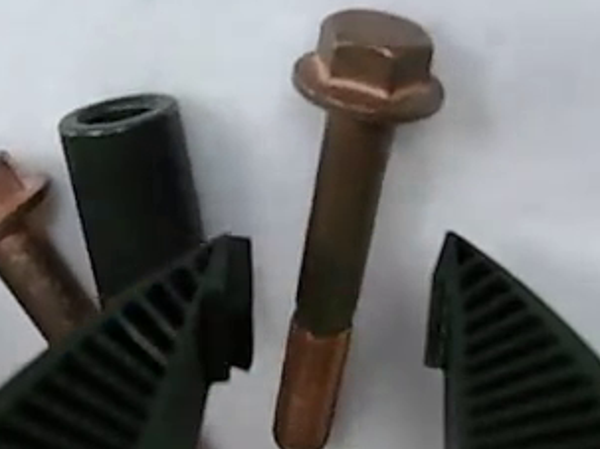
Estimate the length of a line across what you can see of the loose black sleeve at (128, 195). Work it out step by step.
True size ≈ 1.9 cm
Edge pixels: (78, 208), (194, 179)
Size in the image = sqrt((194 - 78)^2 + (208 - 179)^2) = 120 px
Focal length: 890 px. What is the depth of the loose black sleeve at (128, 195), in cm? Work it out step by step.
Distance = focal length * true size / size in the image = 890 * 1.9 / 120 = 14.1 cm
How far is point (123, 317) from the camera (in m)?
0.114
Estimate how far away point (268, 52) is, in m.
0.146
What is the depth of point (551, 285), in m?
0.146
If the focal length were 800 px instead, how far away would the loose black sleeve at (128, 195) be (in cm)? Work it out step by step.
Distance = focal length * true size / size in the image = 800 * 1.9 / 120 = 12.7 cm
